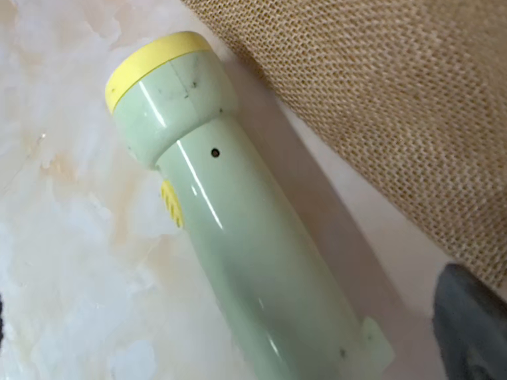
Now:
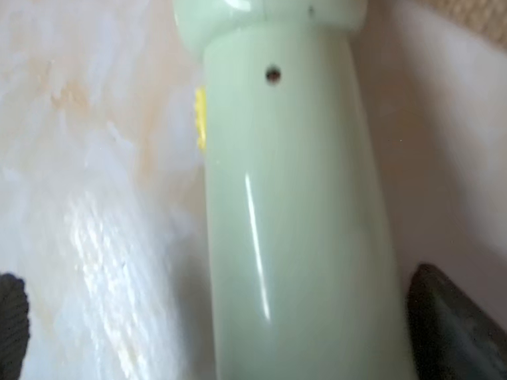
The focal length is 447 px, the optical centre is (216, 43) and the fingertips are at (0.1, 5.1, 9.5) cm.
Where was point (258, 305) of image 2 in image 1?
[225, 327]
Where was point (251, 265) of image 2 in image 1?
[212, 296]
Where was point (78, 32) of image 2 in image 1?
[68, 114]
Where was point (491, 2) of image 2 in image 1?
[361, 151]
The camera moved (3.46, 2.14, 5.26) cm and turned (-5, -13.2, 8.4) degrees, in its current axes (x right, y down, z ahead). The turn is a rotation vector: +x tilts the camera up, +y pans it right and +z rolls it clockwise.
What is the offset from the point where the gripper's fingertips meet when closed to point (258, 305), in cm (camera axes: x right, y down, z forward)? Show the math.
Match in image 1: (225, 327)
Lens distortion: small
Corrected for the turn = (225, 327) rotated by (5, 13.2, -8.4) degrees = (366, 274)
Parallax in x = 366 - 258 = 108 px
Pixels from centre = 366 - 216 = 150 px
Depth = (focal length * move right - pixels from centre * move ahead) / parallax = (447 * 3.46 - 150 * 5.26) / 108 = (1546.62 - 789) / 108 = 757.62 / 108 = 7.0 cm
Right of the camera ~ 0.7 cm
Down from the camera ~ 3.9 cm
Offset = (right, down, depth) - fingertips = (0.7, 3.9, 7.0) - (0.1, 5.1, 9.5) = (0.6, -1.2, -2.5) cm
If I closed now, would that point be between the fingertips? no
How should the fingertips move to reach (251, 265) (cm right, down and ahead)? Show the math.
Match in image 1: (212, 296)
Lens distortion: small
Corrected for the turn = (212, 296) rotated by (5, 13.2, -8.4) degrees = (349, 245)
Parallax in x = 349 - 251 = 98 px
Pixels from centre = 349 - 216 = 133 px
Depth = (focal length * move right - pixels from centre * move ahead) / parallax = (447 * 3.46 - 133 * 5.26) / 98 = (1546.62 - 699.58) / 98 = 847.04 / 98 = 8.6 cm
Right of the camera ~ 0.7 cm
Down from the camera ~ 4.0 cm
Offset = (right, down, depth) - fingertips = (0.7, 4.0, 8.6) - (0.1, 5.1, 9.5) = (0.6, -1.1, -0.9) cm
If I closed now, would that point be between the fingertips? maybe
